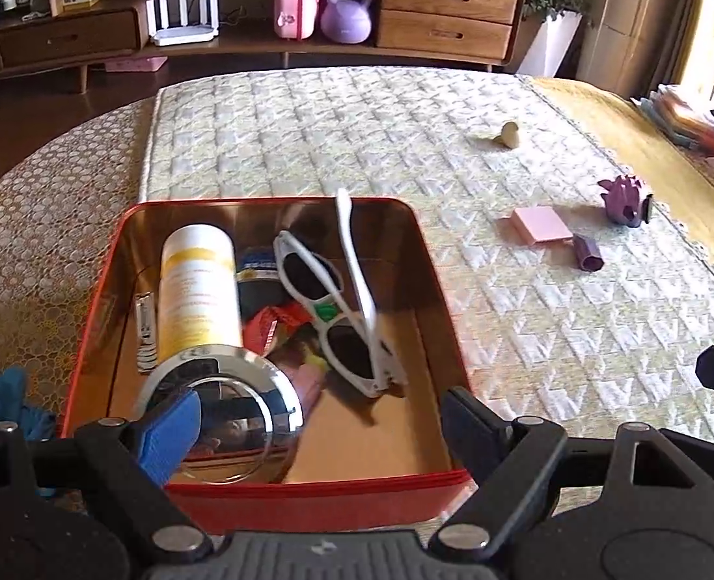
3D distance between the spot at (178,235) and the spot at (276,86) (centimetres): 31.8
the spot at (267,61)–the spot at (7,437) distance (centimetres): 189.3
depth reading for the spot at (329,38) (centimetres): 158.2
